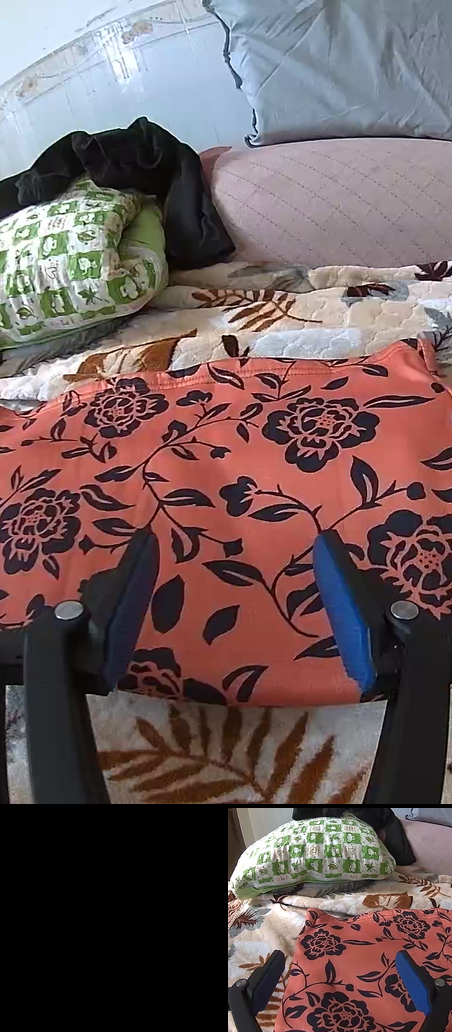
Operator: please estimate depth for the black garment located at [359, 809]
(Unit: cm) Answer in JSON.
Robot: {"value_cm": 41.1}
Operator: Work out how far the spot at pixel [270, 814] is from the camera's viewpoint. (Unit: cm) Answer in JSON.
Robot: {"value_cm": 68.9}
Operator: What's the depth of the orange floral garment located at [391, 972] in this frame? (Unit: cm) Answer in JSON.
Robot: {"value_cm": 19.1}
